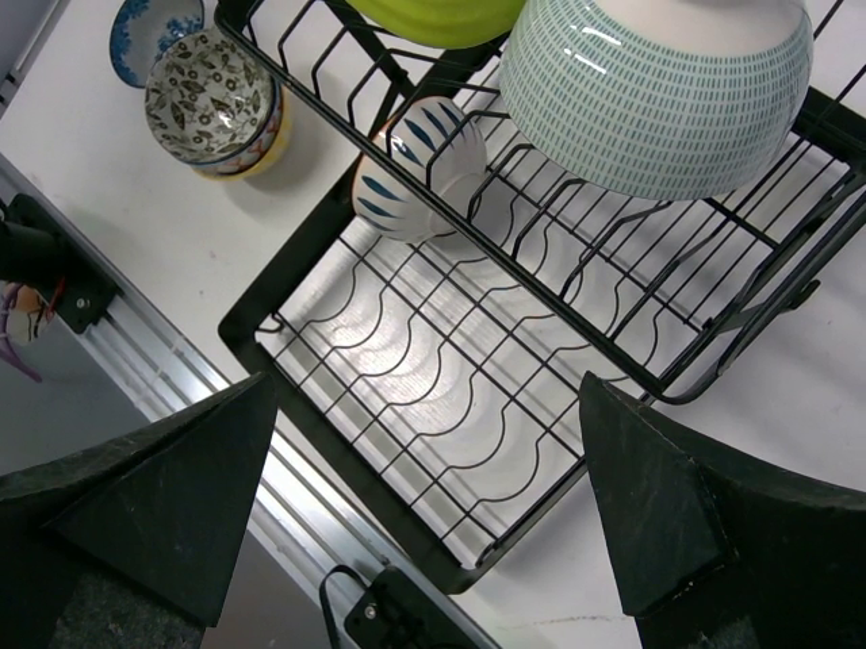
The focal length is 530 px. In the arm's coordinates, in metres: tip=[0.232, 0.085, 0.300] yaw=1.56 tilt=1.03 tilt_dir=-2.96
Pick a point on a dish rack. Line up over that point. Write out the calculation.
Dish rack: pixel (428, 364)
Where the gripper would land: (550, 387)
Error right in the image ≈ -0.099 m
Error up in the image ≈ 0.019 m
Image right, in the arm's axes = (cos(yaw), sin(yaw)) = (cos(1.56), sin(1.56)) = (0.011, 1.000)
Image up, in the arm's axes = (-sin(yaw), cos(yaw)) = (-1.000, 0.011)
Move = error right × image right + error up × image up = -0.099 × (0.011, 1.000) + 0.019 × (-1.000, 0.011) = (-0.020, -0.099) m
New position = tip + move = (0.232, 0.085) + (-0.020, -0.099) = (0.212, -0.014) m
Distance to move = √((-0.020)² + (-0.099)²) = 0.101 m
Already lined up (within 0.02 m)? 0.101 ≥ 0.02, so no
